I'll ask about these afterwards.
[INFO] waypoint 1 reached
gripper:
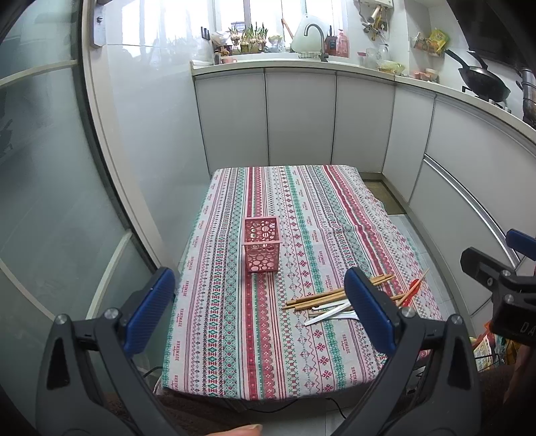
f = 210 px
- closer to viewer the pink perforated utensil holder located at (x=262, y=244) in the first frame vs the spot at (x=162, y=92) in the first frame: The pink perforated utensil holder located at (x=262, y=244) in the first frame
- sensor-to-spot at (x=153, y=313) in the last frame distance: 8.2 centimetres
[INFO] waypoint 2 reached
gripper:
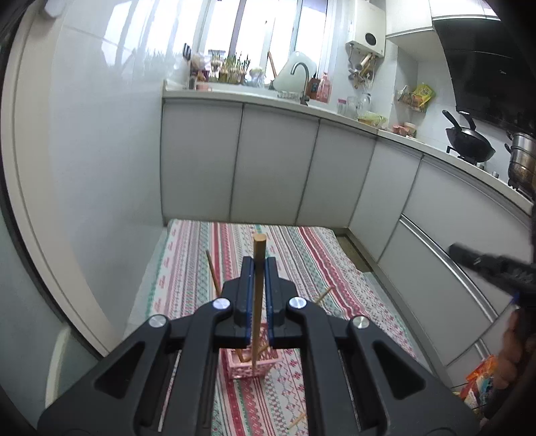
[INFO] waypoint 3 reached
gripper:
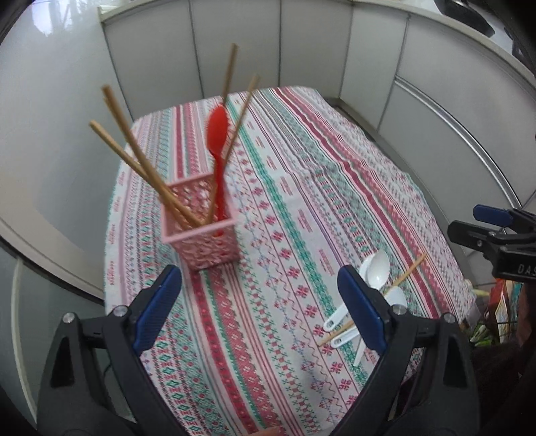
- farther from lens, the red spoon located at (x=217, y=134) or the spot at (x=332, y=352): The spot at (x=332, y=352)
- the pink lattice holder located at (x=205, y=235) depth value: 19.9 centimetres
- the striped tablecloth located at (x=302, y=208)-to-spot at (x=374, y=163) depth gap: 6.9 centimetres
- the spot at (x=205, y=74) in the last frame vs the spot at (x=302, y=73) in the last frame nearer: The spot at (x=205, y=74) in the last frame
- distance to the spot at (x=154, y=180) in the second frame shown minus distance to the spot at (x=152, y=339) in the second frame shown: 83.8 centimetres
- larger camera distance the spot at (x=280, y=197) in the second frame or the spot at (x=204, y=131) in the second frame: The spot at (x=280, y=197) in the second frame
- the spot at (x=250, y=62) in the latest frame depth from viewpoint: 83.3 centimetres
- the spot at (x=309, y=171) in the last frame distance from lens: 36.0 centimetres
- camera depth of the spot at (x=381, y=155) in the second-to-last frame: 110.9 centimetres
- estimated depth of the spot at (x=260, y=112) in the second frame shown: 94.1 centimetres
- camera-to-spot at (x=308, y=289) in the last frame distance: 24.9 centimetres
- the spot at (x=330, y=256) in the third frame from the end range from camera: 47.0 centimetres
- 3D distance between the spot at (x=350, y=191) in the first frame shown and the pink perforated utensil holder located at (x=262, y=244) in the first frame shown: 47.1 centimetres
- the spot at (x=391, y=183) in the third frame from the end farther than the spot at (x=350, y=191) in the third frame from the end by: 54.4 centimetres
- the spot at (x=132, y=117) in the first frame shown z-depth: 50.5 centimetres
